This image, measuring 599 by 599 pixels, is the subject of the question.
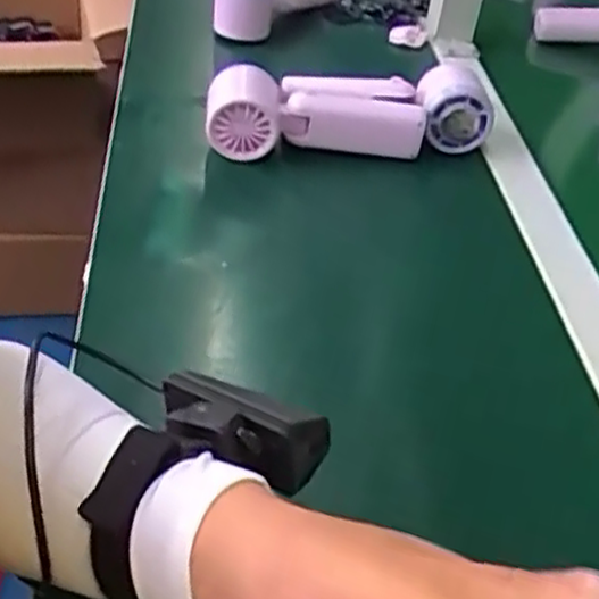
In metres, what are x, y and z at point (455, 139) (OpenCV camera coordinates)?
(0.125, -0.128, 0.667)

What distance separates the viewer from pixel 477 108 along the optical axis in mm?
656

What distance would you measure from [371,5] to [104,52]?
1.522 ft

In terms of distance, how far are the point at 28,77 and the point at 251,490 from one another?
1.200m

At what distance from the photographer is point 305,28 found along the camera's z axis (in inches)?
36.00

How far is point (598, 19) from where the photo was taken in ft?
2.885

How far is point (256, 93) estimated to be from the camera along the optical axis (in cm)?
62.7

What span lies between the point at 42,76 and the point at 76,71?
0.084 meters

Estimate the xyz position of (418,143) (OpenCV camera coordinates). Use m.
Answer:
(0.094, -0.122, 0.654)

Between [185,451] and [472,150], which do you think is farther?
[472,150]

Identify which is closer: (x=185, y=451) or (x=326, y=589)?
(x=326, y=589)

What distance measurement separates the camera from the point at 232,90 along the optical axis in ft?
2.038

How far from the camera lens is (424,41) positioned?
2.771ft

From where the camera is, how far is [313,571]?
0.764 feet

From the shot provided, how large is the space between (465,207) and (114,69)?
2.378 ft

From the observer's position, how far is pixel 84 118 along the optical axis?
1304 millimetres

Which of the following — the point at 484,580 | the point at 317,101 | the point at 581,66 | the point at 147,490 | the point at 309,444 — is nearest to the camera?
the point at 484,580

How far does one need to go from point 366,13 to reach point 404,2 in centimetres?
4.4

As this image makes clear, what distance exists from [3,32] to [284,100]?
96.4 centimetres

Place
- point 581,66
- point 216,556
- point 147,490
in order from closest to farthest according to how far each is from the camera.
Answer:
1. point 216,556
2. point 147,490
3. point 581,66

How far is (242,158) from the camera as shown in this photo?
64.0 cm

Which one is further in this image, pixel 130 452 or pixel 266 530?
pixel 130 452

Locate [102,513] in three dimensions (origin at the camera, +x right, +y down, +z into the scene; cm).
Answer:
(-6.8, 7.4, 28.7)
